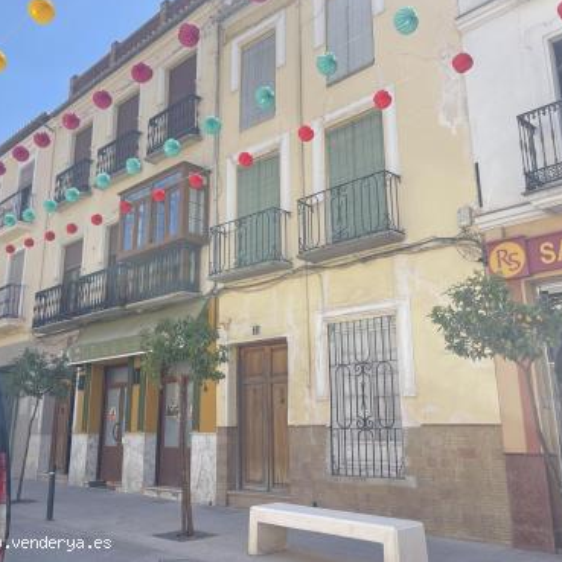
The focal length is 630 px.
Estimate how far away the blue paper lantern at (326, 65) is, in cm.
759.0
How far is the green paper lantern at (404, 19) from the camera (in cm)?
687.5
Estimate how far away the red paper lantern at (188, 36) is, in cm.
730.9
